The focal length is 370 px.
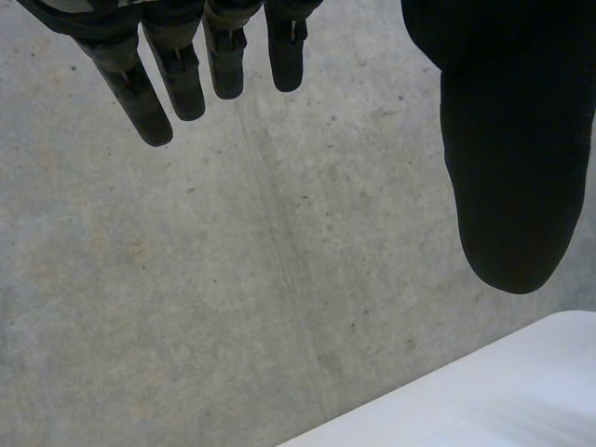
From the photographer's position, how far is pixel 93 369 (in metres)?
0.59

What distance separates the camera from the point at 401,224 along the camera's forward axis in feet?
2.60

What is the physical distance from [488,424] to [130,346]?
0.59m

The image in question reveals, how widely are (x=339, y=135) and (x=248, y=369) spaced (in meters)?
0.50

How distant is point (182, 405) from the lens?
62.0 centimetres

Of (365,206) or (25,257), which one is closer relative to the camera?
(25,257)

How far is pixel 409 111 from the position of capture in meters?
0.83

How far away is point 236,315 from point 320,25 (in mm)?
632

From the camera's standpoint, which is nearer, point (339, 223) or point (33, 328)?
point (33, 328)

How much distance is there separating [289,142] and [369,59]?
281mm

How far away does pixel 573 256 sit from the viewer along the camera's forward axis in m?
0.93

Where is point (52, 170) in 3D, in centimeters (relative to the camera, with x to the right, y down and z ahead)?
(-40.9, -9.3, 60.1)

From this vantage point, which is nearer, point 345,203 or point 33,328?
point 33,328

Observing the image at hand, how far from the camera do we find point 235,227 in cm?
68.2

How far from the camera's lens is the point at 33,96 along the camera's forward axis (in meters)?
0.61

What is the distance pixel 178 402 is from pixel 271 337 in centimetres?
19.0

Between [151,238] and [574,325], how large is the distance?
2.946 feet

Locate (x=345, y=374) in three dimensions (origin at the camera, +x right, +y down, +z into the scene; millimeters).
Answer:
(92, 290, 713)

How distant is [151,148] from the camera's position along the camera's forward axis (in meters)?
0.65

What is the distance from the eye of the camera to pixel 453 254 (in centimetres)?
82.4

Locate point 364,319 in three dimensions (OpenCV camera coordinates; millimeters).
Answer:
(133, 189, 740)
